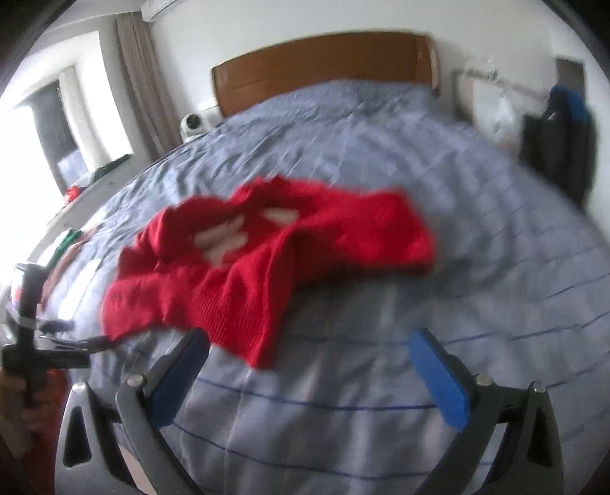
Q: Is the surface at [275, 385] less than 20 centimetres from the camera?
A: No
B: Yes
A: B
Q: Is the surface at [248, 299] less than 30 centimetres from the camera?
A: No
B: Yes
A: B
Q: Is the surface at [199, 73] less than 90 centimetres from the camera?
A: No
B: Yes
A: A
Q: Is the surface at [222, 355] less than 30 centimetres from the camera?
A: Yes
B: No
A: A
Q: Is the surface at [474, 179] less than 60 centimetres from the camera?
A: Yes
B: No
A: A
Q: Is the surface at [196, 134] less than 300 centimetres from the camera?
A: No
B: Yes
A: B
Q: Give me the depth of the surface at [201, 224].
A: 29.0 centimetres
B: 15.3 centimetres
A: A
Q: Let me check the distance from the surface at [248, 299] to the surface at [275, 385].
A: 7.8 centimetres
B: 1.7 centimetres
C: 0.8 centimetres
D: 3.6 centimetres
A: A
